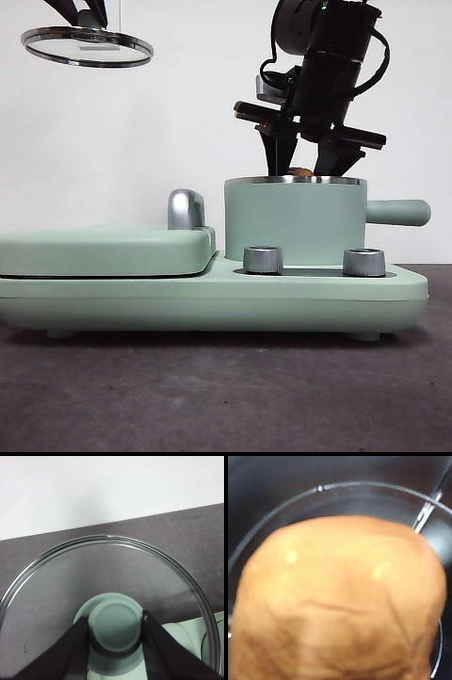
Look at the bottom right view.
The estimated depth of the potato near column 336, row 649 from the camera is 7 cm.
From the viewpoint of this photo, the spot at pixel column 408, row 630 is 7 cm away.
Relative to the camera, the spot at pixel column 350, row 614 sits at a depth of 7 cm.
